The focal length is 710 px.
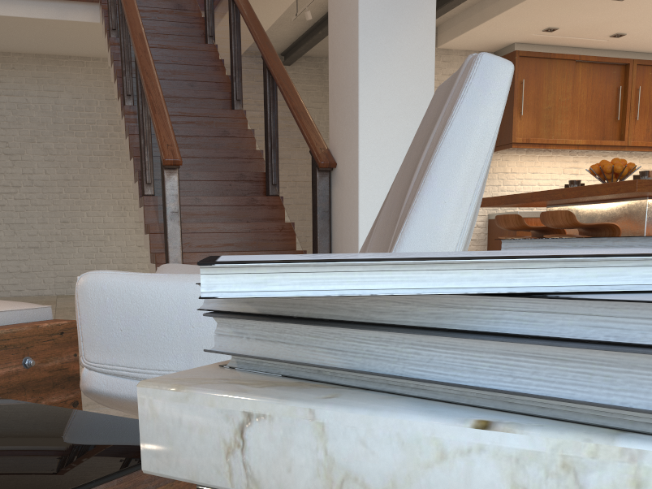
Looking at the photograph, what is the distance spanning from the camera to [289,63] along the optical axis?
9855 mm

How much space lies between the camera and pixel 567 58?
9055mm

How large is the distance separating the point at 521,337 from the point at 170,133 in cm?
400

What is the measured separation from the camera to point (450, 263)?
32 centimetres

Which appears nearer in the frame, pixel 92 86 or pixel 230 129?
pixel 230 129

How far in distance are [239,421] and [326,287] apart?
105 mm

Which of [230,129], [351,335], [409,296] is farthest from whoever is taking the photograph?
[230,129]

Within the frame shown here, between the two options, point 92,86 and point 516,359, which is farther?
point 92,86

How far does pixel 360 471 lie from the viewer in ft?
1.09

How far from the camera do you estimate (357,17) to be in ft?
13.0

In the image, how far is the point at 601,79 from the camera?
9327mm

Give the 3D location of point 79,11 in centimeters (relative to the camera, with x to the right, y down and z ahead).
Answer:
(-253, -234, 771)

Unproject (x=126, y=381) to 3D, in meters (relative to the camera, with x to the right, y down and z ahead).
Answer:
(-0.39, 0.26, 1.34)

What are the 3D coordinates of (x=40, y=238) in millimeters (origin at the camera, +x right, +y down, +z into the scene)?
(-3550, -81, 8811)

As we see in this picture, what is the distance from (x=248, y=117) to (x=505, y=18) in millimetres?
3410

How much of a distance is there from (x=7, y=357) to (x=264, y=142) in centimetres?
371

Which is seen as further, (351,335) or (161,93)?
(161,93)

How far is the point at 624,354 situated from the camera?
0.28 meters

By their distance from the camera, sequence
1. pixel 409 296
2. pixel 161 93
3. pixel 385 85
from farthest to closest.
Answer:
pixel 161 93 > pixel 385 85 > pixel 409 296

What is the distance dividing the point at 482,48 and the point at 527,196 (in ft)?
13.7

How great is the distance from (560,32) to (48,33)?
5591 mm

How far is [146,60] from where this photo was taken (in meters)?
4.81

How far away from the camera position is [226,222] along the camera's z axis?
4.82 meters
